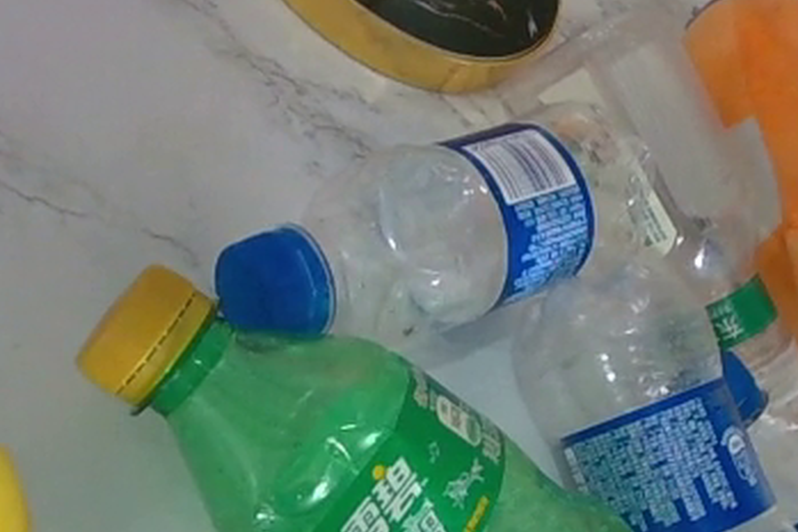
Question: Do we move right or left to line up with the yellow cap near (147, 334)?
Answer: left

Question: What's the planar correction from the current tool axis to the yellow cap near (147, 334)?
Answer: 7.0cm left, then 4.3cm down

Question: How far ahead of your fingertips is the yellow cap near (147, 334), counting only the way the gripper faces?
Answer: 8.4cm

